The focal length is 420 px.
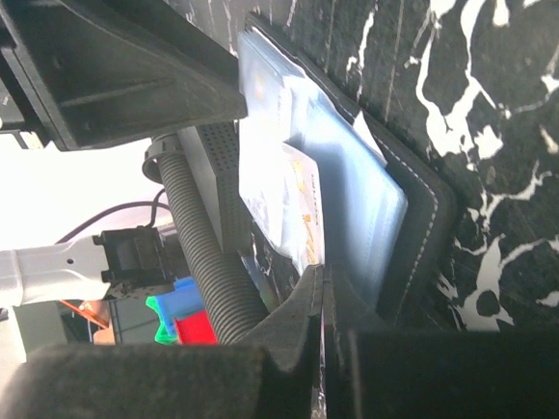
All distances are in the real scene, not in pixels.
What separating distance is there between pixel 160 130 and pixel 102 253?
0.346 metres

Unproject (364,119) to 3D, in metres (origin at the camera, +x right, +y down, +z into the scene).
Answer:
(0.026, -0.028, 0.127)

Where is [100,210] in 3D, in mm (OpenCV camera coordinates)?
(-348, 3, 869)

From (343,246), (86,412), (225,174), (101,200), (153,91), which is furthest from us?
(101,200)

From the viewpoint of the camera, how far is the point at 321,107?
0.148 metres

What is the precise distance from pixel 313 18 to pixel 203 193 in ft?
0.789

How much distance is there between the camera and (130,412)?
3.1 cm

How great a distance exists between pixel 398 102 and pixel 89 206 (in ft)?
2.760

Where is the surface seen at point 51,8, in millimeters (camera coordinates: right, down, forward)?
(-88, -78, 175)

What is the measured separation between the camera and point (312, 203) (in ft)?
0.499

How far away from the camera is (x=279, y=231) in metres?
0.203

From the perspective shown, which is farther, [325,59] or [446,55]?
[325,59]

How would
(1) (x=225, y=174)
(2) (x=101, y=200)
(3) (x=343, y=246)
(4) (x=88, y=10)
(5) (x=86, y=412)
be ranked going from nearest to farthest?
(5) (x=86, y=412), (3) (x=343, y=246), (4) (x=88, y=10), (1) (x=225, y=174), (2) (x=101, y=200)

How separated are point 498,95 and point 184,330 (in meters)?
0.983

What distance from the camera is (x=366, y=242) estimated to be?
0.416 feet

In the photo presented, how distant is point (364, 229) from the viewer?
0.127 meters

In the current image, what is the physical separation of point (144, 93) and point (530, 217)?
17.4 centimetres

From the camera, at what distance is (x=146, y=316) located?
2621 mm

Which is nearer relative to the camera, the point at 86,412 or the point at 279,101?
the point at 86,412

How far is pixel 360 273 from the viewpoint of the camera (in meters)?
0.133

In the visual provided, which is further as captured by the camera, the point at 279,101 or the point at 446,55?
the point at 279,101

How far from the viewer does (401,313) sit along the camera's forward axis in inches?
4.92
